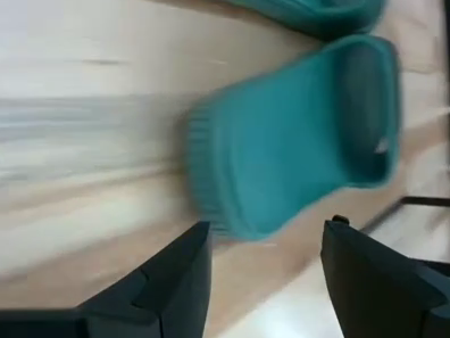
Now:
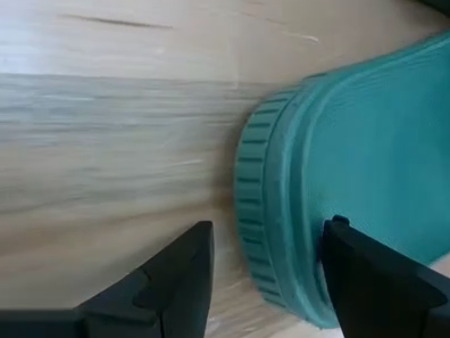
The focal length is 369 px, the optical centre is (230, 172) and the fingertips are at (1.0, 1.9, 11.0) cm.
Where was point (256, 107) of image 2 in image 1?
[190, 112]
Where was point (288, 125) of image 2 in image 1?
[216, 130]
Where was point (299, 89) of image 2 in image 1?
[217, 101]
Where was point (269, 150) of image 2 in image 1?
[209, 146]
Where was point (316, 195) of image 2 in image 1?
[238, 174]
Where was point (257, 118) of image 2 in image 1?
[196, 124]
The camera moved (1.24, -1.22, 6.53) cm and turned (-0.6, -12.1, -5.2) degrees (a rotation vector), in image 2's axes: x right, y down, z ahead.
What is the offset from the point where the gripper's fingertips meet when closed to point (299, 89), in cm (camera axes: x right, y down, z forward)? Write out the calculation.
In image 1: (217, 101)
Lens distortion: small
With the camera's turn undone = (217, 101) rotated by (0.6, 12.1, 5.2) degrees = (302, 98)
Shift in y = 98 − 89 = 9 px, too small to triangulate
Depth ≈ 11.6 cm
Right of the camera = (x − centre x) × depth / focal length = (299 − 230) × 11.6 / 369 = 2.2 cm
Down from the camera = (y − centre y) × depth / focal length = (89 − 172) × 11.6 / 369 = -2.6 cm
From the fingertips = (right, down, depth) − fingertips = (2.2, -2.6, 11.6) − (1.0, 1.9, 11.0) = (1.2, -4.5, 0.6) cm
Is that point where the fingertips would close? no
